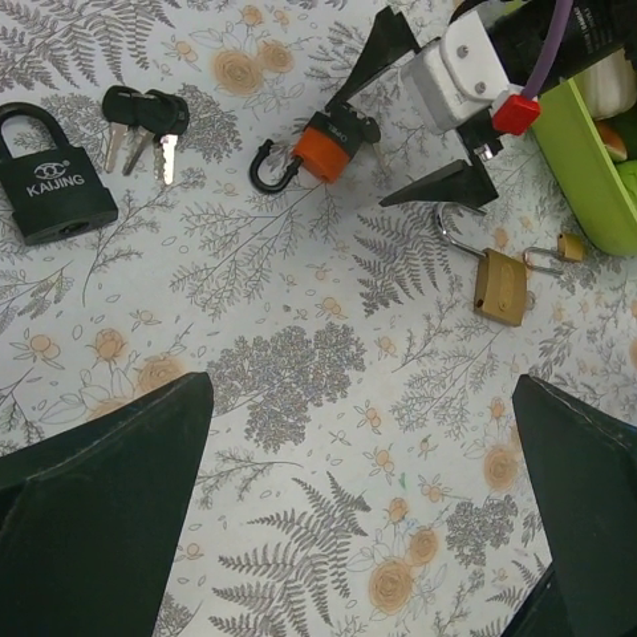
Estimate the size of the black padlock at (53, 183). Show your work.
True size ~ 9.0 cm
Edge pixels: (23, 102), (73, 235)
Size in the image = sqrt((73 - 23)**2 + (235 - 102)**2) = 142 px
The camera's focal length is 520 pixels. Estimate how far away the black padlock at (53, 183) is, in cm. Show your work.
Depth = focal length * true size / size in the image = 520 * 9.0 / 142 = 33.0 cm
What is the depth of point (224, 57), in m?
0.413
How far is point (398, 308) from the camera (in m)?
0.455
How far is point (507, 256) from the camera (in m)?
0.510
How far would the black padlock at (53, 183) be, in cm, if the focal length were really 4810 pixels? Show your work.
Depth = focal length * true size / size in the image = 4810 * 9.0 / 142 = 304.9 cm
